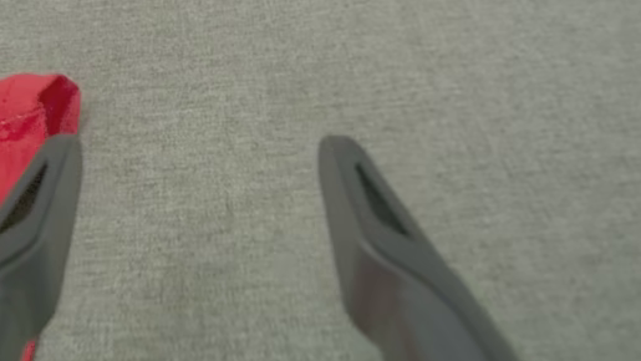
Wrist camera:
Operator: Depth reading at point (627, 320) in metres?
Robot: ~0.157 m
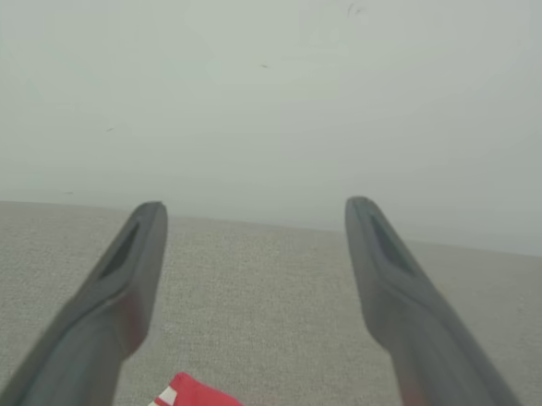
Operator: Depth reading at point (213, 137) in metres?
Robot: ~0.669 m
